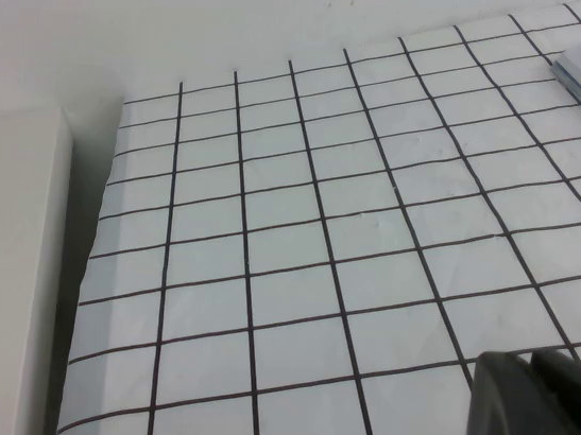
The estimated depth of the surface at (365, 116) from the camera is 49.9 centimeters.
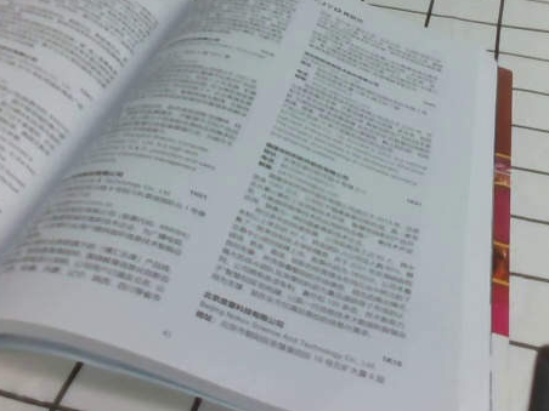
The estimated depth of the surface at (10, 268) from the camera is 29.2 centimeters.
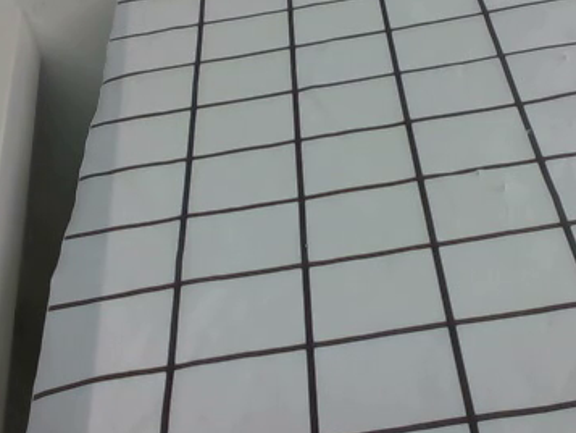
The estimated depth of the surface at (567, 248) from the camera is 35.7 centimeters.
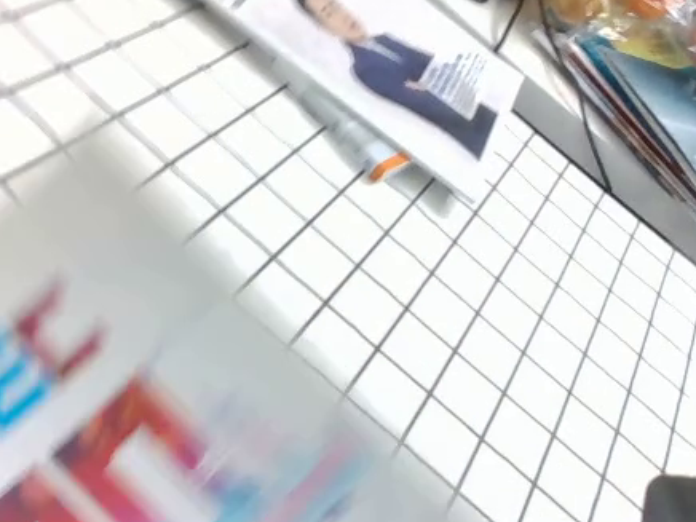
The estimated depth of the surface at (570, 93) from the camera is 84.1 centimeters.
